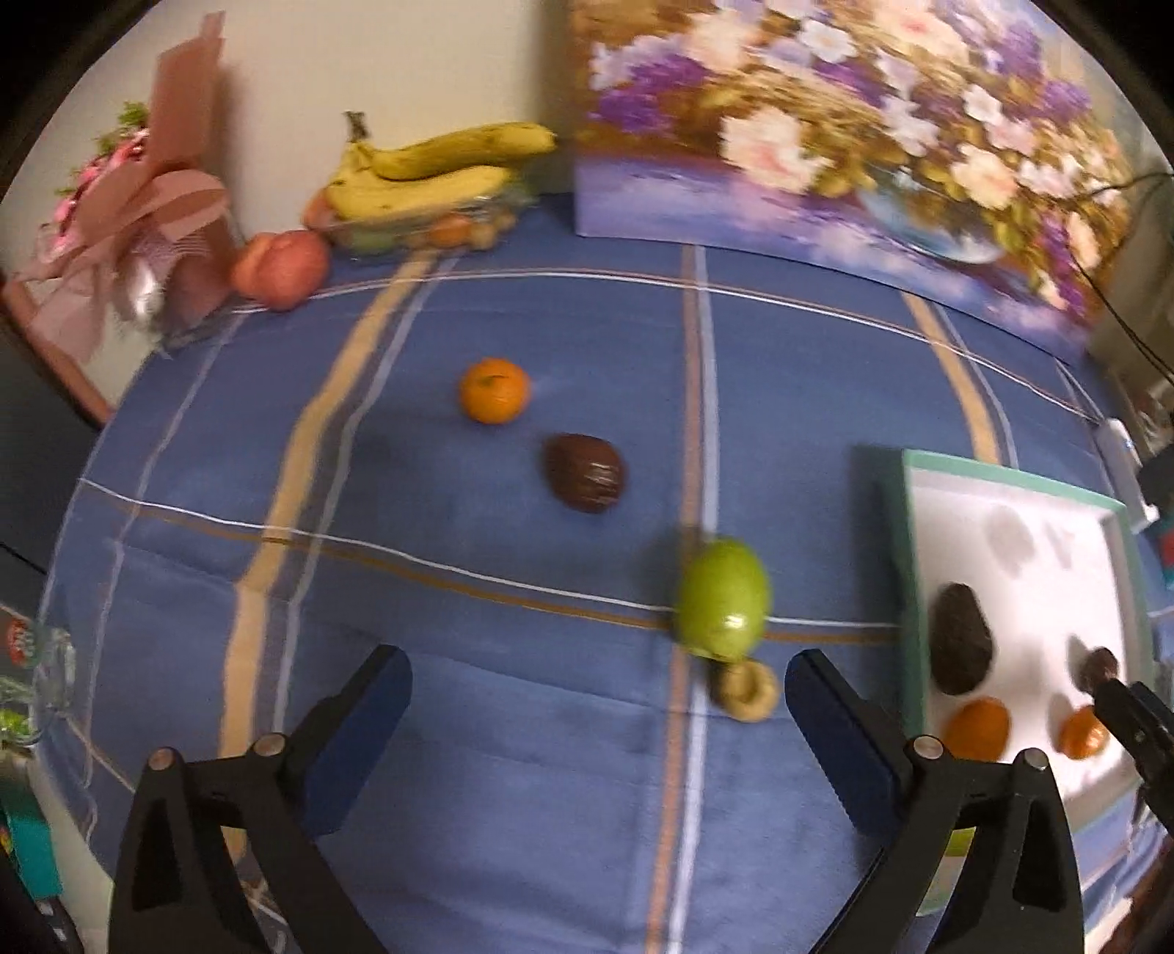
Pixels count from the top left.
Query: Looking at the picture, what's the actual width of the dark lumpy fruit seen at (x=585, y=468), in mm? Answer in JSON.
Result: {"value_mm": 35}
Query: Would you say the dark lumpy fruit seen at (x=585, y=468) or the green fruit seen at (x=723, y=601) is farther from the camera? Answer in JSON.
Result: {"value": "dark lumpy fruit"}
